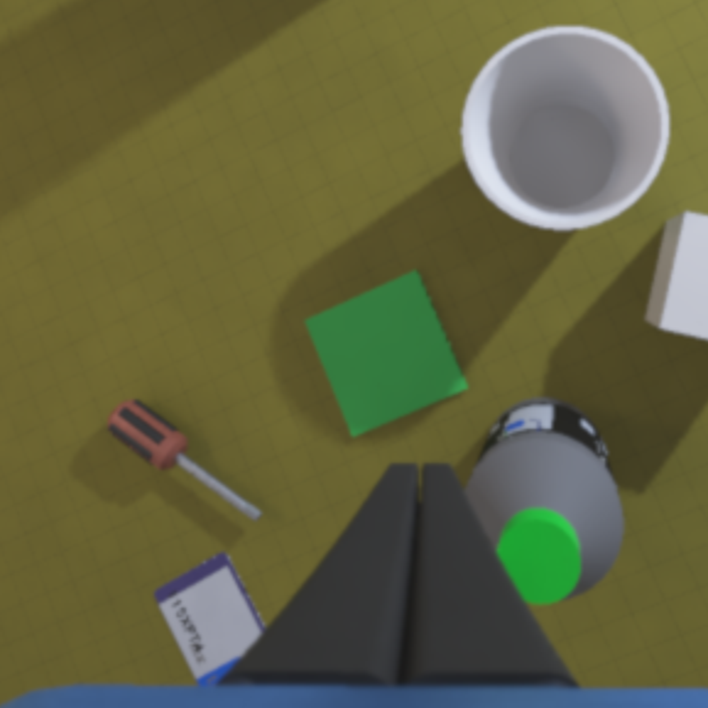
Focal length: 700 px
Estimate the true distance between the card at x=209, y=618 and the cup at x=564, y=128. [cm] 35.8
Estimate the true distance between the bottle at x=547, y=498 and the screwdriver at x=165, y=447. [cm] 24.3
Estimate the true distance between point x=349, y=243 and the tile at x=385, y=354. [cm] 6.9
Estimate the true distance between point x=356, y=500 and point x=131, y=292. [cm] 19.0
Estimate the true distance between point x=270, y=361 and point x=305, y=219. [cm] 8.8
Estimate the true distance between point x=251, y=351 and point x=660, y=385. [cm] 23.9
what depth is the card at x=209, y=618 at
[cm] 46.2
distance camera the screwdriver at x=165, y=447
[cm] 43.4
